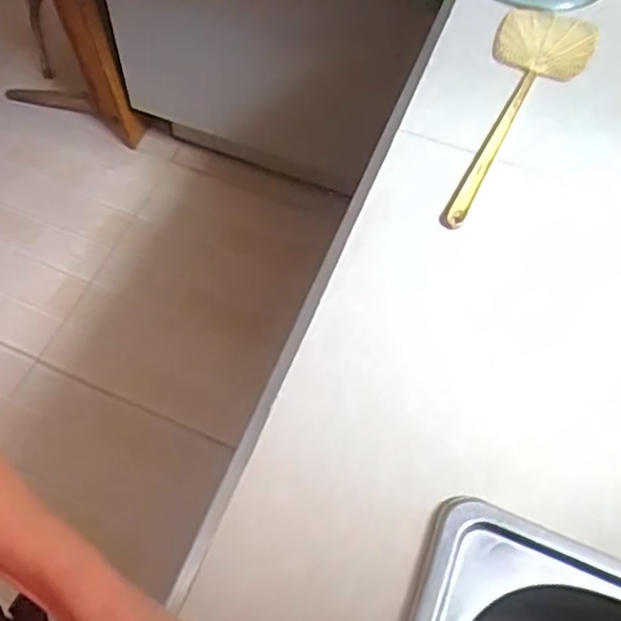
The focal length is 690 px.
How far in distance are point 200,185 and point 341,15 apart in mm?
562

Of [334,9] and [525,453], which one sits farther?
[334,9]

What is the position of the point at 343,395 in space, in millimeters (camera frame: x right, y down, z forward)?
(30, 80, 657)

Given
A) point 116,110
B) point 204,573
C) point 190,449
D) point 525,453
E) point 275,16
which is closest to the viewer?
point 204,573

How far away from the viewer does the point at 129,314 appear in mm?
1479

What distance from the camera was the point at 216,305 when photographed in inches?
59.82

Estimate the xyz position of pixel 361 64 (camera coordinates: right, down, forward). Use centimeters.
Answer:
(10.2, -49.3, 136.2)

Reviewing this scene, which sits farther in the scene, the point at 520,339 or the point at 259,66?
the point at 259,66

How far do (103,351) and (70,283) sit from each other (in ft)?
0.56

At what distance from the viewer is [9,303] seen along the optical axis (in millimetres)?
1421

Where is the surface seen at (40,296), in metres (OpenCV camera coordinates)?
(-0.588, -0.029, 1.454)

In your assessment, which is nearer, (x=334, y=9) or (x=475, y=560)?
(x=475, y=560)

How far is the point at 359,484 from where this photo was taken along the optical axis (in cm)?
62.4

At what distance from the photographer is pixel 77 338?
1443 millimetres

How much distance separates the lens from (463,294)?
712mm

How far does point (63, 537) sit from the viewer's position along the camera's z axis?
0.37m

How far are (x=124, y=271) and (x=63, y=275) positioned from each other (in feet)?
0.43

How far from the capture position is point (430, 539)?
23.44 inches

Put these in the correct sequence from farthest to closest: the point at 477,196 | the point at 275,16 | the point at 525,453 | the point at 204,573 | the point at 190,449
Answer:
1. the point at 190,449
2. the point at 275,16
3. the point at 477,196
4. the point at 525,453
5. the point at 204,573

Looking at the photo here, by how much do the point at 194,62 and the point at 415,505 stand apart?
1018 mm

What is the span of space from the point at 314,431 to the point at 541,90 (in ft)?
1.69

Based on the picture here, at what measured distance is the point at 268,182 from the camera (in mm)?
1629

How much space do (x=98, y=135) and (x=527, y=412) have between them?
1285 millimetres
